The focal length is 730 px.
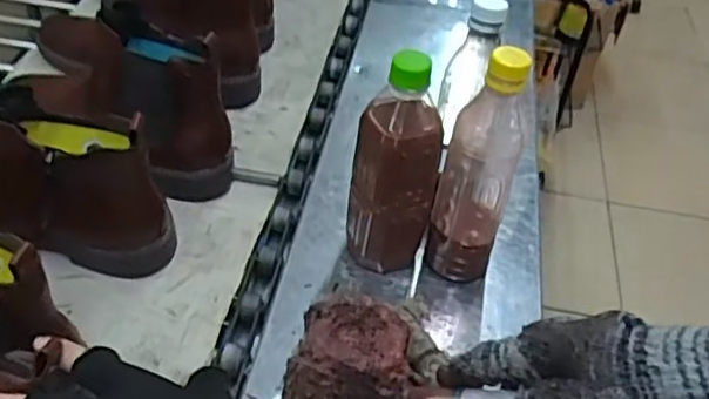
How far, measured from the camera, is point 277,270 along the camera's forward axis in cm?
68.5

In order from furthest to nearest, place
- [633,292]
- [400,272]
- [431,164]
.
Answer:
[633,292] > [400,272] > [431,164]

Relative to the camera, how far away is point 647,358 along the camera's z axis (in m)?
0.41

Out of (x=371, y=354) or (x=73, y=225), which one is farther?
(x=73, y=225)

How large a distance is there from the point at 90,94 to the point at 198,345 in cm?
26.4

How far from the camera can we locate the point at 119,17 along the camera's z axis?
66.2cm

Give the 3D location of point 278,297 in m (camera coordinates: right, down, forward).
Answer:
(-0.064, 0.082, 0.616)

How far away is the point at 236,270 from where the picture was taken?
0.68 meters

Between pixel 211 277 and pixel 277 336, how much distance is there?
0.11m

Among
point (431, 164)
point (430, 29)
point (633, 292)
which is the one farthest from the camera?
point (633, 292)

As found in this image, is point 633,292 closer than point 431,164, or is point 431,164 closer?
point 431,164

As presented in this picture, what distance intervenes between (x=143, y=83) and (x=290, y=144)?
185 mm

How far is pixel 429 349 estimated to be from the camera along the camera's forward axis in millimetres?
562

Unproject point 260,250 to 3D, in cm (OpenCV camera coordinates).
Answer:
(-9.0, 4.8, 69.7)

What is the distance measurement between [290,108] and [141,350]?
1.188 ft

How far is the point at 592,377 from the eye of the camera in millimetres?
417

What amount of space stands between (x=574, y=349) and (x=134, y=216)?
1.211 ft

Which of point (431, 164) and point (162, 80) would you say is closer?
point (431, 164)

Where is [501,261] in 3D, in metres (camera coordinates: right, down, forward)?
(0.133, 0.056, 0.663)

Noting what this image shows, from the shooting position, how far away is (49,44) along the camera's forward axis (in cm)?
88.0

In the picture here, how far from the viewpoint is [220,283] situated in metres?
0.67

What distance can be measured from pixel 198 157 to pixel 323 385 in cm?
31.7

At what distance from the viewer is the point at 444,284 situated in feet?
2.13
